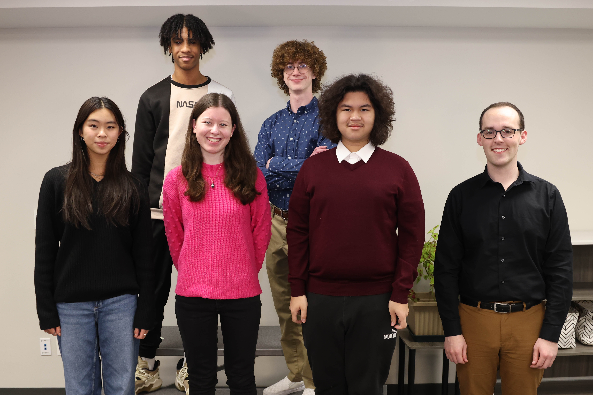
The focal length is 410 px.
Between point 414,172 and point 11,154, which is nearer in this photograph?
point 414,172

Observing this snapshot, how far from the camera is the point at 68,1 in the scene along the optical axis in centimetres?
229

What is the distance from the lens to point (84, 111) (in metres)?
1.59

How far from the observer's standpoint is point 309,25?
2666mm

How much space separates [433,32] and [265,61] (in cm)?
114

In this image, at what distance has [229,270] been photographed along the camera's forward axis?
160 cm

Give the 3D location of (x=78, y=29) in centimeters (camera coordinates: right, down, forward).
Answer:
(-143, -111, 268)

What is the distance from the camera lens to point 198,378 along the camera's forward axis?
1.63 m

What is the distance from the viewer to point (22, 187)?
2.76 m

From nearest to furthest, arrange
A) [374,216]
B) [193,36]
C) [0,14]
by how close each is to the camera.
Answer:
[374,216]
[193,36]
[0,14]

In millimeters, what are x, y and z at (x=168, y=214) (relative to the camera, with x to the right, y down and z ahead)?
(-524, 71, 1665)

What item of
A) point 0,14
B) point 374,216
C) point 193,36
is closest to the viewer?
point 374,216

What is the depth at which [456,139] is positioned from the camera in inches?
110

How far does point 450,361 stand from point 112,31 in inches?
127

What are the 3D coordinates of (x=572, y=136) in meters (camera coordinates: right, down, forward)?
(1.90, -0.42, 2.80)

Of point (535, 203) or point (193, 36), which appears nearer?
point (535, 203)

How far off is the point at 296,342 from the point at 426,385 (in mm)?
1312

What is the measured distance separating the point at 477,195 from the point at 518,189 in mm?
158

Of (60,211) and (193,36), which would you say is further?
(193,36)

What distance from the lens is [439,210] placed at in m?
2.82

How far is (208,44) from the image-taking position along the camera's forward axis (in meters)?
2.12

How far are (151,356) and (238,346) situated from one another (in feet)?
2.84

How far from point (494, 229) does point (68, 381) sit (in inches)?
70.4
